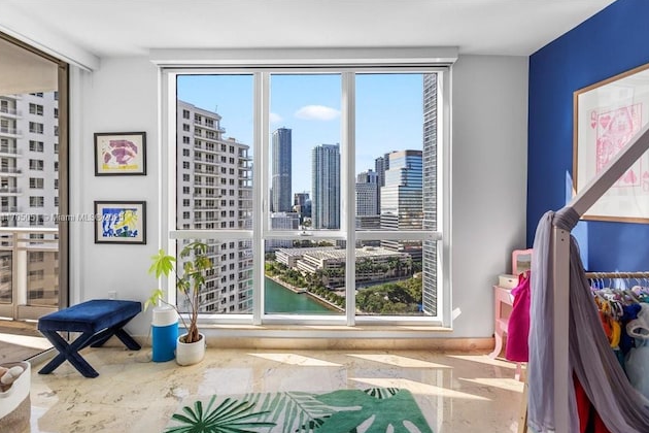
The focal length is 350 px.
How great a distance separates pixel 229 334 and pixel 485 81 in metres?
3.19

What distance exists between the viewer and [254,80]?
3158 mm

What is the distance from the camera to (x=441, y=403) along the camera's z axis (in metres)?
2.26

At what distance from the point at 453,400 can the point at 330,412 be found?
840mm

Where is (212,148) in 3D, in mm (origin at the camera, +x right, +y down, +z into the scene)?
(-1049, -633, 3235)

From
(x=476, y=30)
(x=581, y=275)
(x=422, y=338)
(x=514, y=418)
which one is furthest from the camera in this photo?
(x=422, y=338)

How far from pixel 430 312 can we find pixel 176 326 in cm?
226

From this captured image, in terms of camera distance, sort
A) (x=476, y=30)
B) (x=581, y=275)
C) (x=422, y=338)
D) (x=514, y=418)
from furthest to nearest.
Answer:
1. (x=422, y=338)
2. (x=476, y=30)
3. (x=514, y=418)
4. (x=581, y=275)

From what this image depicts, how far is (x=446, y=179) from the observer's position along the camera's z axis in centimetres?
312

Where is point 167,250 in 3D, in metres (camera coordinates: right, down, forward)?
(-1.46, 0.31, 3.19)

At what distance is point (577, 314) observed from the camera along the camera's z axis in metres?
1.30

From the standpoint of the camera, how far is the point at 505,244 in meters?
3.07

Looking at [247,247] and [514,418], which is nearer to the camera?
[514,418]

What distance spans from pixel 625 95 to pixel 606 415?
1.88 m

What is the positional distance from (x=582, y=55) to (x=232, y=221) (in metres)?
3.04

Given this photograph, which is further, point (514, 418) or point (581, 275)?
point (514, 418)

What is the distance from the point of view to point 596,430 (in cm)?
133

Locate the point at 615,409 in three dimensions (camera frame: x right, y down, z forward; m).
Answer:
(1.08, 0.72, 1.29)

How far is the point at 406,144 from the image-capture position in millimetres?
3184

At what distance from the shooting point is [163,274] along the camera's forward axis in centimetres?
308

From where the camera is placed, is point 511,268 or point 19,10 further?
point 511,268

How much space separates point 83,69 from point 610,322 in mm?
4050

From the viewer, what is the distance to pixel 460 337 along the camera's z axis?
307 cm
